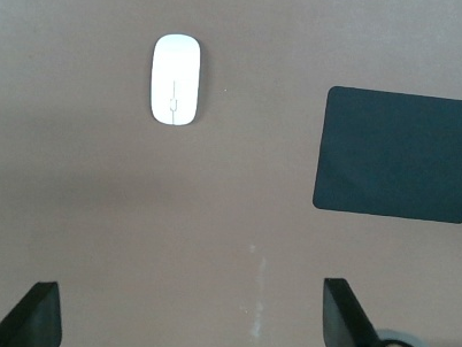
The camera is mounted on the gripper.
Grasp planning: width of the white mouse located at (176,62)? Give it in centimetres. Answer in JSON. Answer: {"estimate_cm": 6}
